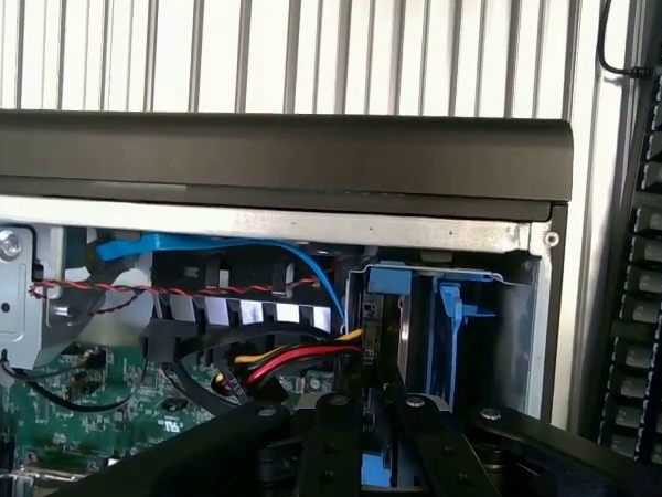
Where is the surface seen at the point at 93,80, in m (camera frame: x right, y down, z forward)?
(-0.201, -0.142, 0.366)

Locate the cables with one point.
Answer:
(301, 350)

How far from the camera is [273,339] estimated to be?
245 millimetres

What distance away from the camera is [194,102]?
0.354m

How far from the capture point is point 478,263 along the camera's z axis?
0.165 m

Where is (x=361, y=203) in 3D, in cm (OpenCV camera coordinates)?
(1.1, -1.6, 15.7)

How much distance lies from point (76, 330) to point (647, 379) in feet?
1.218

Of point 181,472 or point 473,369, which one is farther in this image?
point 473,369

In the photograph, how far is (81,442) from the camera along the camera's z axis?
1.151 ft

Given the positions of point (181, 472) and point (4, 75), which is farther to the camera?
point (4, 75)

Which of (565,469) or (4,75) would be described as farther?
(4,75)

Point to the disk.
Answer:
[381, 467]

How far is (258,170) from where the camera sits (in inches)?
6.36

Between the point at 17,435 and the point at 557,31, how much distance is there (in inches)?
20.91

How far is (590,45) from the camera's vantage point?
11.93 inches

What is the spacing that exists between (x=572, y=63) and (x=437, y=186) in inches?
9.21

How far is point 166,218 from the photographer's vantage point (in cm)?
17.0

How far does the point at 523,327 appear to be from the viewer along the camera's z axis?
0.177 meters

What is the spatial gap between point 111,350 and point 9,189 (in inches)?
7.85
